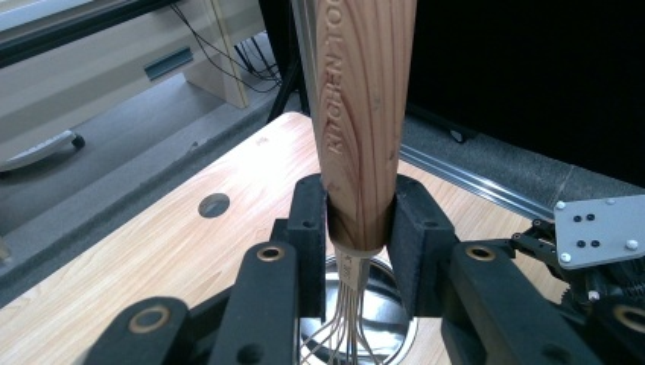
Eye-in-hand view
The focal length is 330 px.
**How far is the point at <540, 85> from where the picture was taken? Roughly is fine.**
100 cm

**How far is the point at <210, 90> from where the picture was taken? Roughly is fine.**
181 cm

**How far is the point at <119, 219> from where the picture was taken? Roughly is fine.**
129 cm

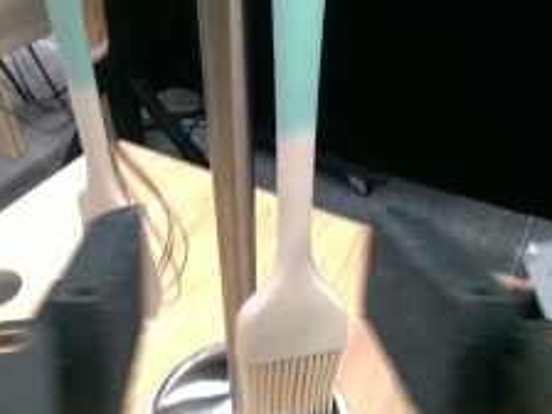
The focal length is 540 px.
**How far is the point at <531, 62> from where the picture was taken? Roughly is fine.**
110 cm

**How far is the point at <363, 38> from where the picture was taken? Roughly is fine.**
120 cm

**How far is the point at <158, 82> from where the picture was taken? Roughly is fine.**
164 cm

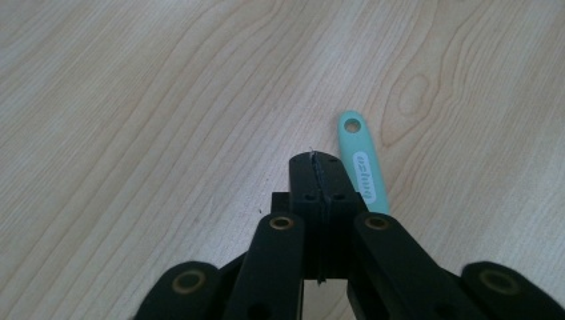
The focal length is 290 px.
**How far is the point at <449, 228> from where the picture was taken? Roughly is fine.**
13 cm

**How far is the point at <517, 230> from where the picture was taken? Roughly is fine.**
13 cm

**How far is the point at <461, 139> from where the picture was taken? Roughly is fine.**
14 cm

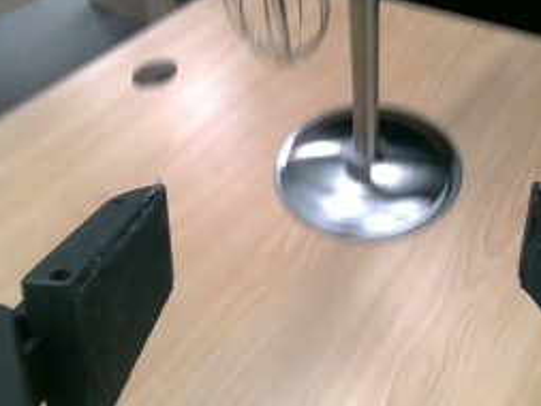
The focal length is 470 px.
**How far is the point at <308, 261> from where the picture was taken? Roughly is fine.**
32 cm

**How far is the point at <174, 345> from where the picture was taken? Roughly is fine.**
30 cm

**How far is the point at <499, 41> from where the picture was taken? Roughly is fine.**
45 cm

